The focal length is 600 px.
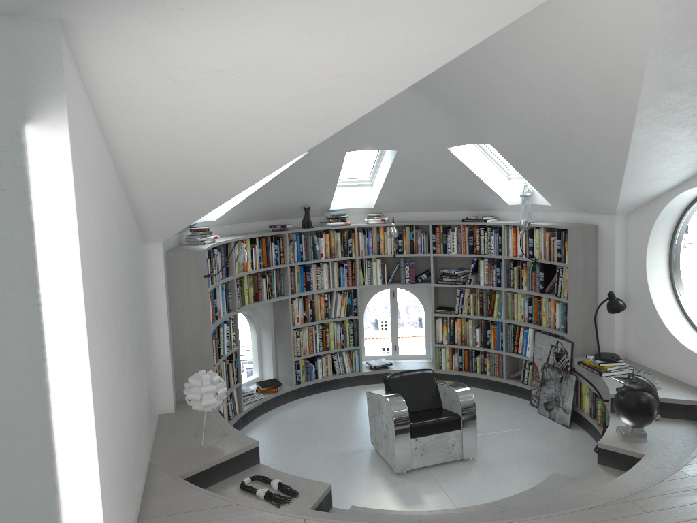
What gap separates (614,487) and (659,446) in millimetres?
830

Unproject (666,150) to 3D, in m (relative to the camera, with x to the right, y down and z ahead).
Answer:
(2.38, -0.70, 4.51)

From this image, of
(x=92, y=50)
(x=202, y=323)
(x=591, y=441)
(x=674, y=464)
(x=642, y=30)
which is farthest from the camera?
(x=591, y=441)

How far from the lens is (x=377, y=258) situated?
7747mm

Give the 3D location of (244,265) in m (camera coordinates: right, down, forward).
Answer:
(-1.14, 0.25, 6.63)

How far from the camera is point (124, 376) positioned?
3421mm

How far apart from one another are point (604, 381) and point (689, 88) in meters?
2.97

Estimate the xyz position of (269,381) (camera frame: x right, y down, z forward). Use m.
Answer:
(-0.94, 1.65, 7.22)

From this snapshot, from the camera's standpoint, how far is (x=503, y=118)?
16.9 feet

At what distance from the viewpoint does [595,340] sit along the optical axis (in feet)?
21.0

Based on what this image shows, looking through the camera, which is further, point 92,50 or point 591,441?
point 591,441

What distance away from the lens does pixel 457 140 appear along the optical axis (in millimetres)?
6249

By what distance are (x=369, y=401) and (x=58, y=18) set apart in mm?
4480

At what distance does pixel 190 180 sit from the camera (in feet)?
12.9

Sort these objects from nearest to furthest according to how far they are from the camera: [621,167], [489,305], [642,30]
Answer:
[642,30] < [621,167] < [489,305]

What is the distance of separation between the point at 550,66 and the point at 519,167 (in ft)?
7.90

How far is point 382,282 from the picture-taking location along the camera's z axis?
7.69 meters

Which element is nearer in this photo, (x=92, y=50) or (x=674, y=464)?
(x=92, y=50)

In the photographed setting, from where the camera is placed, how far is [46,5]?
89.9 inches

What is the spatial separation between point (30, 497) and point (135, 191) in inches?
80.5

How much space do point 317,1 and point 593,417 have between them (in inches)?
201

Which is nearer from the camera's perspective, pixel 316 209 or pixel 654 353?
pixel 654 353

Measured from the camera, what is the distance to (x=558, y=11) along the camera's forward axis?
324 cm
